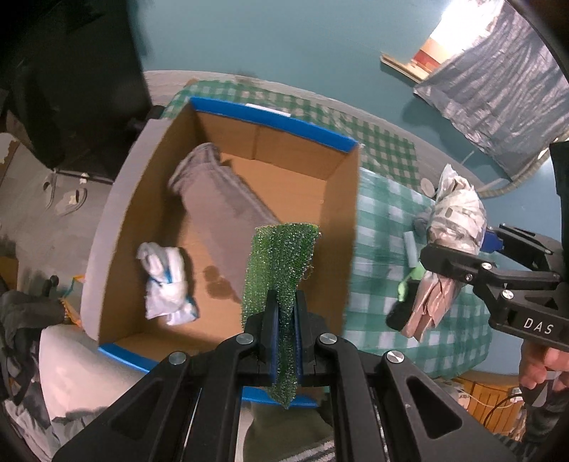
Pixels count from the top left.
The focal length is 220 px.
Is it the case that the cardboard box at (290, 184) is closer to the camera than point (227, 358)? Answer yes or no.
no
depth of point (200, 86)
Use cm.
72.5 cm
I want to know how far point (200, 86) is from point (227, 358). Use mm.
1019 mm
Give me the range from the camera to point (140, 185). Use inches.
7.1 in
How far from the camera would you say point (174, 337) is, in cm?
24.3 cm
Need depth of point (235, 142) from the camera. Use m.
0.291 m
